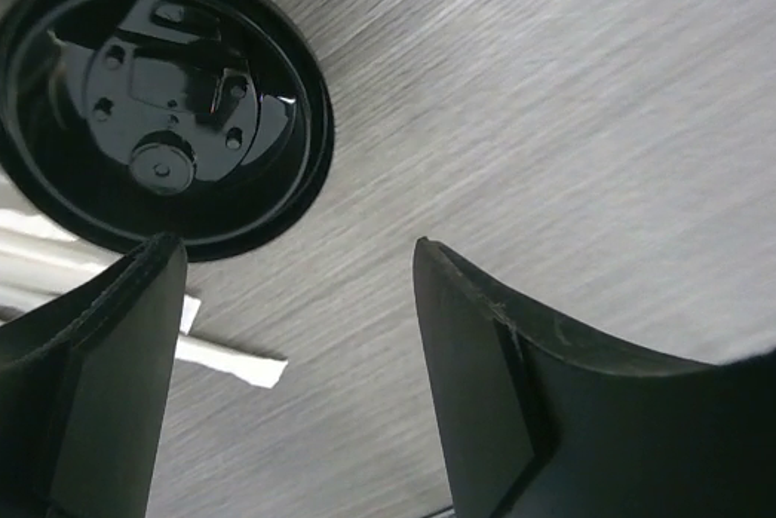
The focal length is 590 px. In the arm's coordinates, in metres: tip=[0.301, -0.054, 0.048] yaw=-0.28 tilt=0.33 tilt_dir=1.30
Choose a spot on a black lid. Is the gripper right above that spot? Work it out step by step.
Black lid: pixel (156, 101)
Where the gripper would land: (298, 210)
Gap right in the image ≈ -0.038 m
Gap up in the image ≈ 0.030 m
Image right, in the arm's axes = (cos(yaw), sin(yaw)) = (cos(-0.28), sin(-0.28)) = (0.961, -0.276)
Image up, in the arm's axes = (-sin(yaw), cos(yaw)) = (0.276, 0.961)
Move = gap right · image right + gap up · image up = -0.038 · (0.961, -0.276) + 0.030 · (0.276, 0.961) = (-0.028, 0.039) m
Goal = tip + move = (0.301, -0.054) + (-0.028, 0.039) = (0.273, -0.015) m
Length of the move = √((-0.028)² + 0.039²) = 0.048 m
Lined up (within 0.02 m)? 0.048 ≥ 0.02, so no
